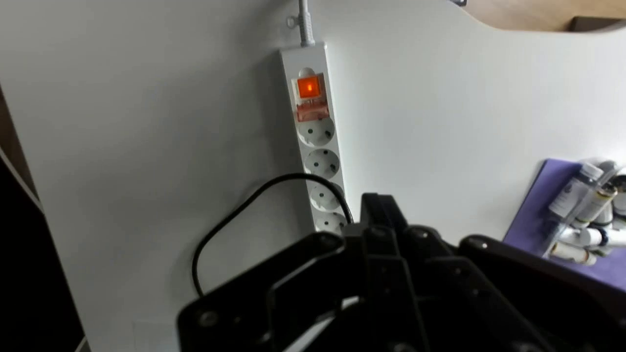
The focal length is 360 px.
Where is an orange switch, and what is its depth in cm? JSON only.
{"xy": [307, 83], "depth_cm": 37.4}
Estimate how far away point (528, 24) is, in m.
1.128
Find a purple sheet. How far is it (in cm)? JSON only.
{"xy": [525, 237], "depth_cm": 51.4}
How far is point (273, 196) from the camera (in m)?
0.473
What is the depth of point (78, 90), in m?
0.410
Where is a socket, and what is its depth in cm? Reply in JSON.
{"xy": [323, 159], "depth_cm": 41.1}
